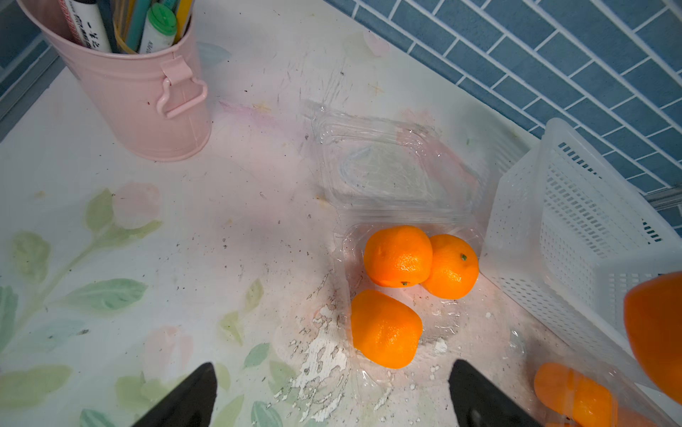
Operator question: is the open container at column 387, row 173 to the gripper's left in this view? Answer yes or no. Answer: no
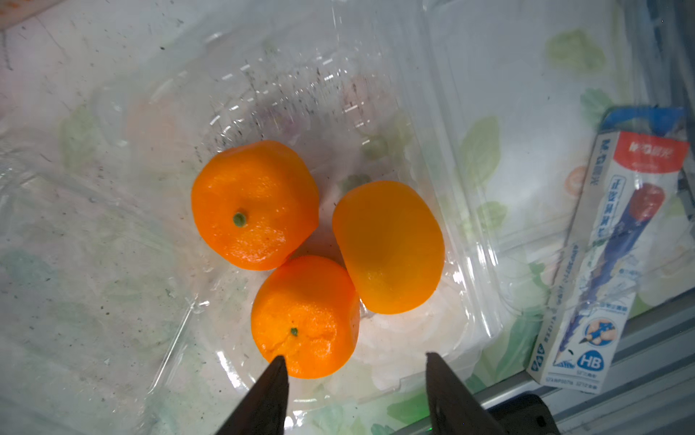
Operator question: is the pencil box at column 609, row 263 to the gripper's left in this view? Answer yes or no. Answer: no
